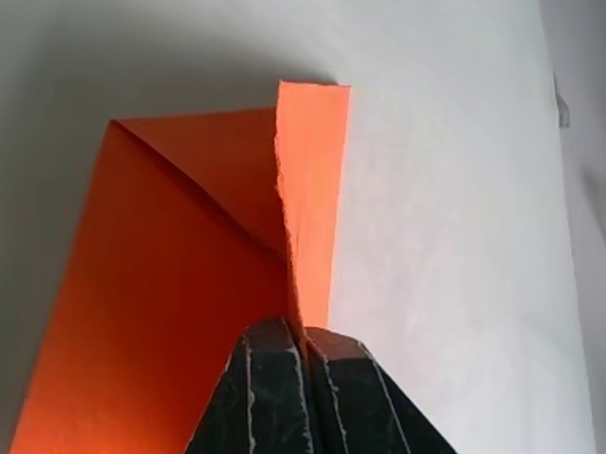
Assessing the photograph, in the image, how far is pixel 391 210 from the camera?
21.6cm

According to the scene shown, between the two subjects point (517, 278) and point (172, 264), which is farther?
point (517, 278)

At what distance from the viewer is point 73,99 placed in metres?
0.134

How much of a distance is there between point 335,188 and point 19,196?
0.099 metres

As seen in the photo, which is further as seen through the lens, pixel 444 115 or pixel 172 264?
pixel 444 115

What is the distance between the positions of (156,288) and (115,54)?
0.064 meters

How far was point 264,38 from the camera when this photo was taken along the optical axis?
7.66 inches

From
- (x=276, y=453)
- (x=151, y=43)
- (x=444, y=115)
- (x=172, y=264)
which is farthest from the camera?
(x=444, y=115)

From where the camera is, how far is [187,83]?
0.164 metres

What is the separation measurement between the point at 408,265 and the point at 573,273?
14.8cm

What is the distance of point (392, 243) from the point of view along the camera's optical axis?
0.211 metres

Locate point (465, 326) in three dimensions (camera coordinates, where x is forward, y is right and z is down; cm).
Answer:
(22.9, 5.9, 3.6)

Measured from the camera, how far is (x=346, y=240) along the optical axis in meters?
0.192

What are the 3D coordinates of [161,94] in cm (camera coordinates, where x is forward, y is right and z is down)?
(15.4, -3.5, -3.3)

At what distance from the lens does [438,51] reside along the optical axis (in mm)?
286

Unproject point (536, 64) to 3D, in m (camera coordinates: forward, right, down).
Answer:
(0.378, 0.136, -0.094)

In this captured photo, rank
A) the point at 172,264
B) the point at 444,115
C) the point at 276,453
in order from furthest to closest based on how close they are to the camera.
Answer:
the point at 444,115, the point at 172,264, the point at 276,453

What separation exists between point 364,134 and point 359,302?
2.45 inches

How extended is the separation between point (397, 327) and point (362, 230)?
0.107 ft

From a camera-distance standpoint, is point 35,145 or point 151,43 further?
point 151,43

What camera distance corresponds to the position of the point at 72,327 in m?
0.109

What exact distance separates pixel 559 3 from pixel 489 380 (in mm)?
319

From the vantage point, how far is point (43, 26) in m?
0.135
